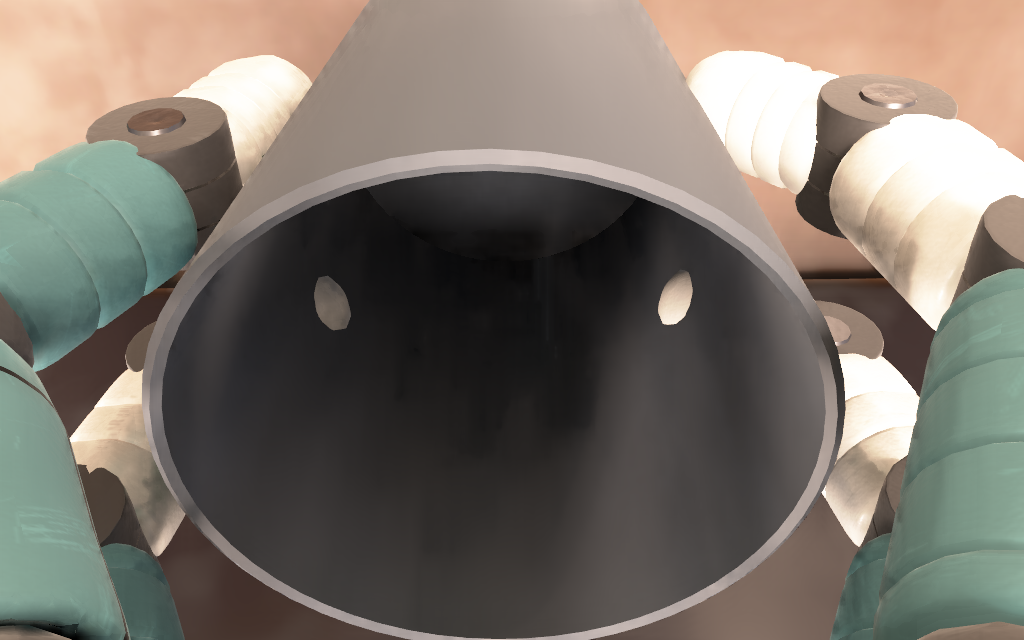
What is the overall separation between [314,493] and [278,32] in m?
0.20

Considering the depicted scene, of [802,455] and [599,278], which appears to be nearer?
[802,455]

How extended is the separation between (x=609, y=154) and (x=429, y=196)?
0.333ft

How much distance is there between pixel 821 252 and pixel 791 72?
0.751ft

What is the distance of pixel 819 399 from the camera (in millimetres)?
89

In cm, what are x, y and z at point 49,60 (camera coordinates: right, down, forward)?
(-15.5, -8.7, 27.7)

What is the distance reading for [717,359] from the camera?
0.405ft

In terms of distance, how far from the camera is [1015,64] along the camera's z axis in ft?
0.91

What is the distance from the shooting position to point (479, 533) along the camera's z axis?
0.13 metres

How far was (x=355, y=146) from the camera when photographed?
7.5cm

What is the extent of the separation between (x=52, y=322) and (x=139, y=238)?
0.043 feet

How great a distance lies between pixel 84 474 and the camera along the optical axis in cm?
10.4

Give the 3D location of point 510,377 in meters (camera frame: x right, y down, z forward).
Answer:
(0.000, 0.011, 0.153)

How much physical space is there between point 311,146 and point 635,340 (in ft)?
0.26

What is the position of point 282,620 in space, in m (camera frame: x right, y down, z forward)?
(-0.056, 0.073, 0.202)

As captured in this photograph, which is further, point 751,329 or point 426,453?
point 426,453

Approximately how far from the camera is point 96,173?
0.294 ft

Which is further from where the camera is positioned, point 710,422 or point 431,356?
point 431,356

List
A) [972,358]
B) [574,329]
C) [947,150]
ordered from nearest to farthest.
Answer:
[972,358] → [947,150] → [574,329]

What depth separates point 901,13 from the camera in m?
0.27

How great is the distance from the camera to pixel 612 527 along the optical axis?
12.3 cm

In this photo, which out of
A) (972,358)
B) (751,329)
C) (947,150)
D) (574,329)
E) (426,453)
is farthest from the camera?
(574,329)

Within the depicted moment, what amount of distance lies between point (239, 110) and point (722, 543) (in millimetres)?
84
